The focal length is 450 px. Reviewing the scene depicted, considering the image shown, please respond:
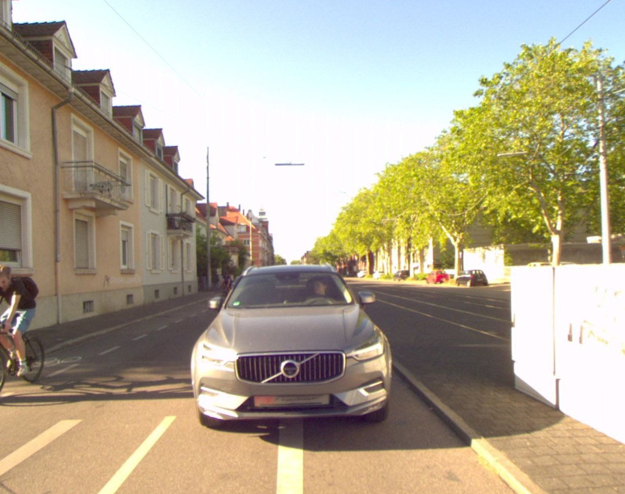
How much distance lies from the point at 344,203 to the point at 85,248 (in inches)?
2577

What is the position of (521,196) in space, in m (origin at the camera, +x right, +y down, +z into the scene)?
(15.96, -3.74, 36.43)

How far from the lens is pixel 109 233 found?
1785 cm

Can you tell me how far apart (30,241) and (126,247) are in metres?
8.09

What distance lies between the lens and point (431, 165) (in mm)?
46420

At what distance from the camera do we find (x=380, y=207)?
65725 millimetres

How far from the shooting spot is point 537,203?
102 ft

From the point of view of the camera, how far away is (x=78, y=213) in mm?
15202

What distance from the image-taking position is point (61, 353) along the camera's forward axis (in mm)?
9800

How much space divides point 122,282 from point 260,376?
55.7 feet

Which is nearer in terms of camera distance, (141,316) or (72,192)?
(72,192)

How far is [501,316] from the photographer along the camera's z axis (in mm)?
14158

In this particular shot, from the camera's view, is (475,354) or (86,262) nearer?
(475,354)

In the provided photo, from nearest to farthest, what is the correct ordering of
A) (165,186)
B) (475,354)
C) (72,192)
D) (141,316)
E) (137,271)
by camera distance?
(475,354)
(72,192)
(141,316)
(137,271)
(165,186)

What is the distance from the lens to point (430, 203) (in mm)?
49585

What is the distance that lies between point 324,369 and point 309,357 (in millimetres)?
208

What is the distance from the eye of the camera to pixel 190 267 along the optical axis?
3261 cm

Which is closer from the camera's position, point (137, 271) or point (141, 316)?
point (141, 316)

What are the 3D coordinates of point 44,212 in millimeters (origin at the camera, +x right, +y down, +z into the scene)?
(-7977, -1002, 13082)

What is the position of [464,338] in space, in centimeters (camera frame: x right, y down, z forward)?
(333, 203, 1016)

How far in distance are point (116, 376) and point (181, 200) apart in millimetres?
23307

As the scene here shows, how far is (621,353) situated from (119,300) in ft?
59.9

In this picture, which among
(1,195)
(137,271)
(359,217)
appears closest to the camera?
(1,195)
